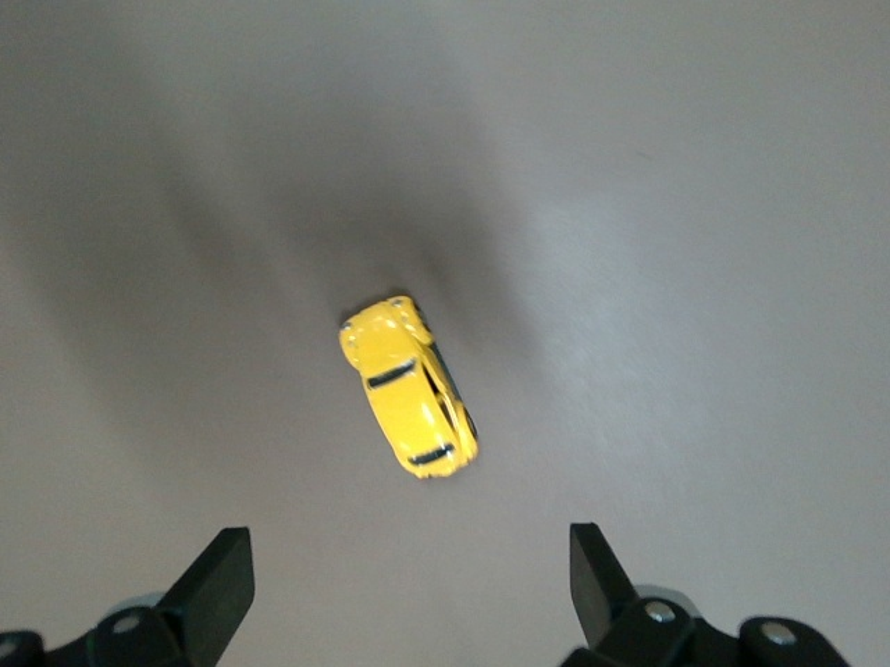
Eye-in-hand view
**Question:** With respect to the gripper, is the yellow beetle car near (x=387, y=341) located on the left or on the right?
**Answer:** Left

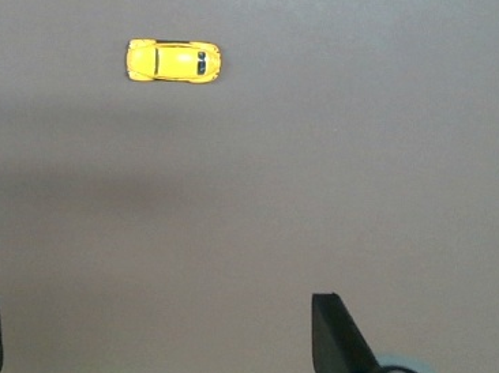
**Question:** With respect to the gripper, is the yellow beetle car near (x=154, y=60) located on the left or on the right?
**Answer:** Left

